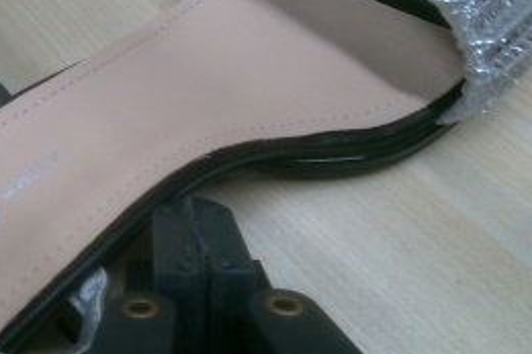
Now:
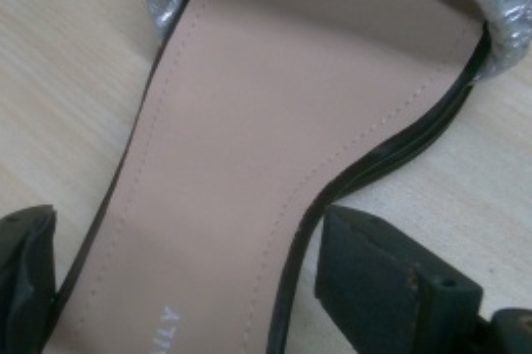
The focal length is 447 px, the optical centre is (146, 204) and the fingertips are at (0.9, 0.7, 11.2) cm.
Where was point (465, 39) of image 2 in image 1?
[443, 79]
